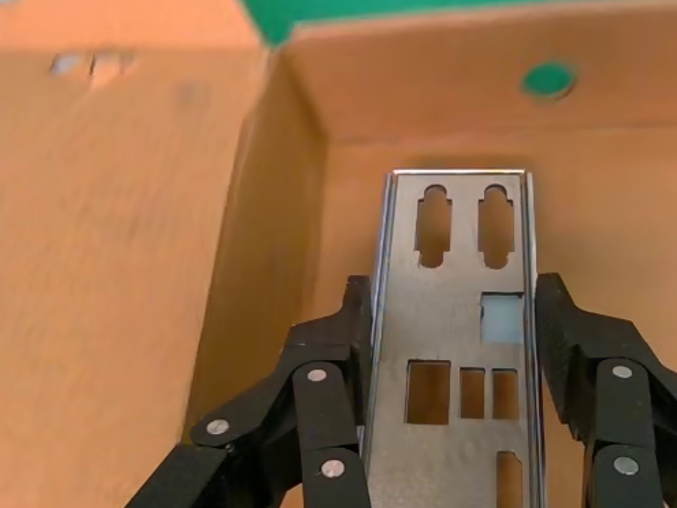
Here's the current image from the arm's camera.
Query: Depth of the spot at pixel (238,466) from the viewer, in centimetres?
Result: Roughly 10.4 centimetres
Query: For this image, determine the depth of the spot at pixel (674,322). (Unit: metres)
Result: Roughly 0.175 metres
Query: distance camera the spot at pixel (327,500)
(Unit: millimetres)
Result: Roughly 87 millimetres
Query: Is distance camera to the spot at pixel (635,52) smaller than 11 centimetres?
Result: No
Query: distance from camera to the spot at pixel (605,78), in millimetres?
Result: Roughly 194 millimetres
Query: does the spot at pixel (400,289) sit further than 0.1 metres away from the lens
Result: Yes
